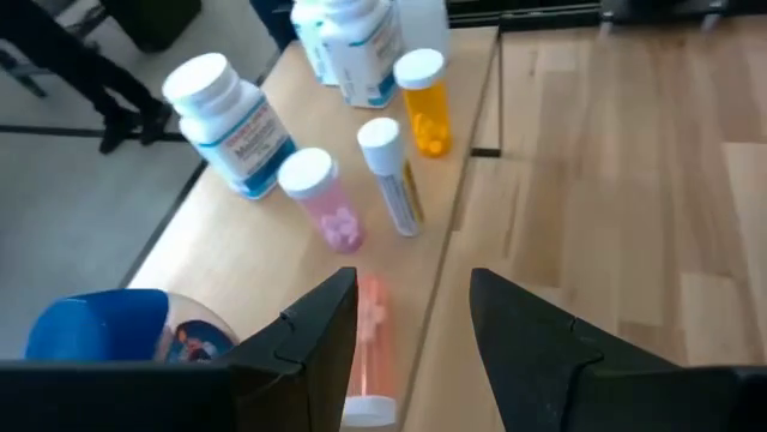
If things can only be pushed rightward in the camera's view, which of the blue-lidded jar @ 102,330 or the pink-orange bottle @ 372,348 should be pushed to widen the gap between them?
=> the pink-orange bottle
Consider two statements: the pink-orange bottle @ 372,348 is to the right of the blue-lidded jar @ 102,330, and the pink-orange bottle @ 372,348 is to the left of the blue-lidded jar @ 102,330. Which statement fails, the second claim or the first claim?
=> the second claim
